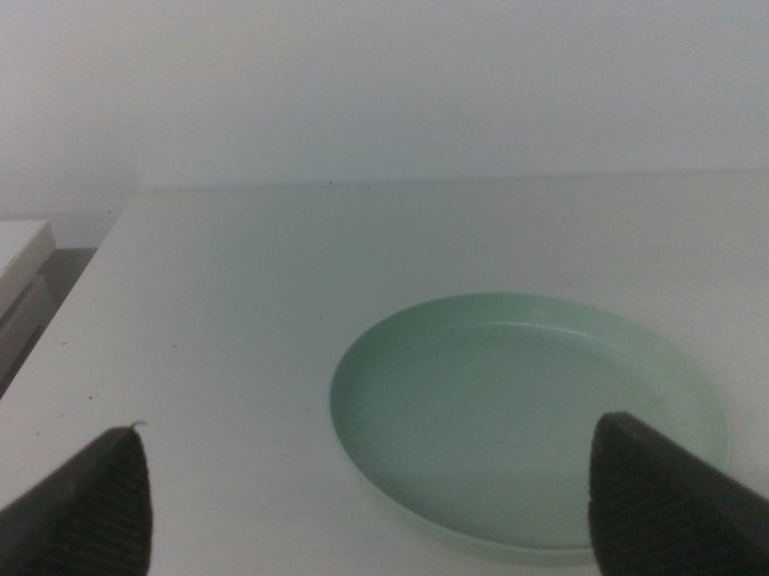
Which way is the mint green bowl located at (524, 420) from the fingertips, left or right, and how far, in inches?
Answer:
3.4 in to the right or so.
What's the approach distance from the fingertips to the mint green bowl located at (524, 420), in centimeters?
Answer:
That'd be 22.1 cm.
